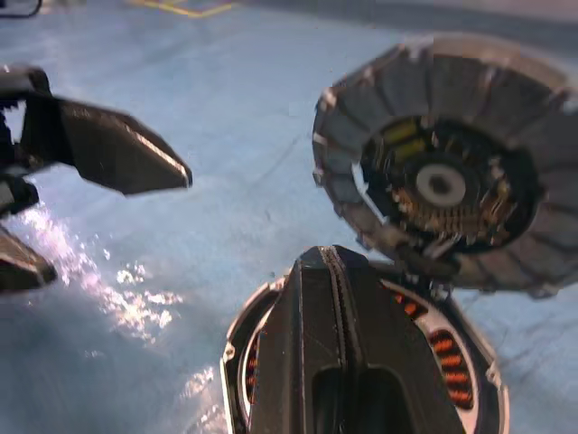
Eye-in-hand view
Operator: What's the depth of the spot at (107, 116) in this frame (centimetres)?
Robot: 12.9 cm
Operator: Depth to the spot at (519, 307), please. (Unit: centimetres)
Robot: 16.8 cm
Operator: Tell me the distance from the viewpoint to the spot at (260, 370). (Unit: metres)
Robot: 0.062 m
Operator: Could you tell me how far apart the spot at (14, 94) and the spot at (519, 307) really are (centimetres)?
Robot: 23.4 cm
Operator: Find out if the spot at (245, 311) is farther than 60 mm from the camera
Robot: yes
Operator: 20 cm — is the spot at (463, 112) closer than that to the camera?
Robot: yes
